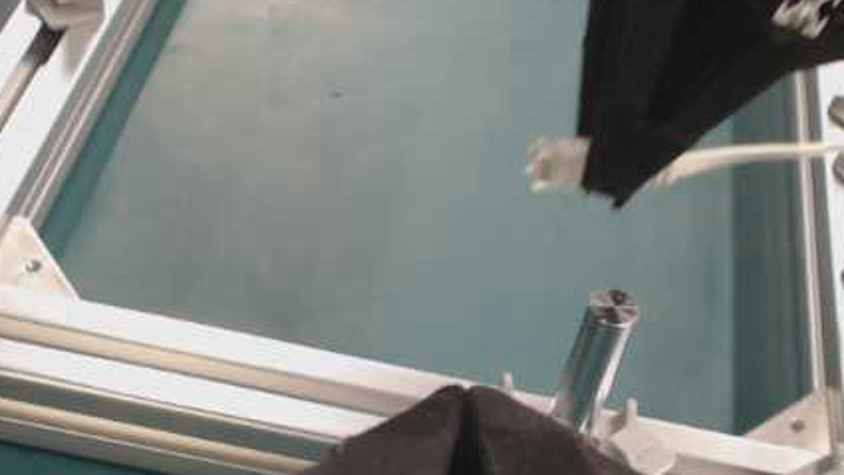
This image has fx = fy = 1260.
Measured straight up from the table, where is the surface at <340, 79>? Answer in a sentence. Relative to the table, the height of the surface at <340, 79> is 0 cm.
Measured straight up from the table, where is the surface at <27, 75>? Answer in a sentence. The surface at <27, 75> is 2 cm above the table.
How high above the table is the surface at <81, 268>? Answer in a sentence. Measured up from the table, the surface at <81, 268> is at 0 cm.
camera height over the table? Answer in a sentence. The camera is 29 cm above the table.
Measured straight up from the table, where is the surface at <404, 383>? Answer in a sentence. Measured up from the table, the surface at <404, 383> is at 2 cm.
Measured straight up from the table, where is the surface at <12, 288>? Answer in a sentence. Measured up from the table, the surface at <12, 288> is at 3 cm.
